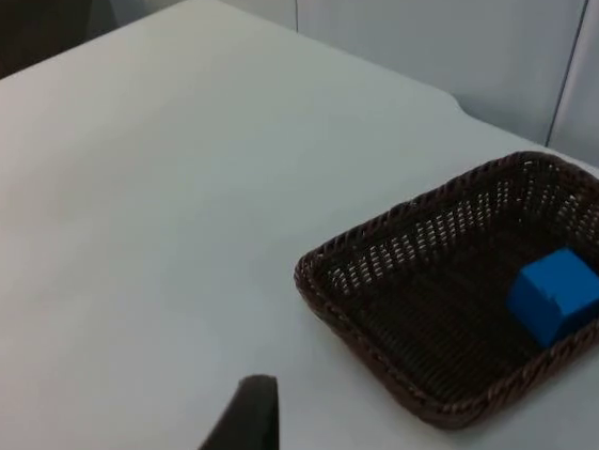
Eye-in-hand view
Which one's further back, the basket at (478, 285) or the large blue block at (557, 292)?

It's the basket.

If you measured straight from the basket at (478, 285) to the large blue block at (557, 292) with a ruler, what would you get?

It comes to 8.6 cm.

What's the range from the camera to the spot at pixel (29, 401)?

Somewhere near 51.1 cm.

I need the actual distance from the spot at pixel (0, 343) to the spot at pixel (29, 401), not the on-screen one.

~7.1 cm

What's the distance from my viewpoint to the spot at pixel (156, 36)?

That's 96.9 cm.

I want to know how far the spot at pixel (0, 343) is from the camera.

55.4 cm or so.

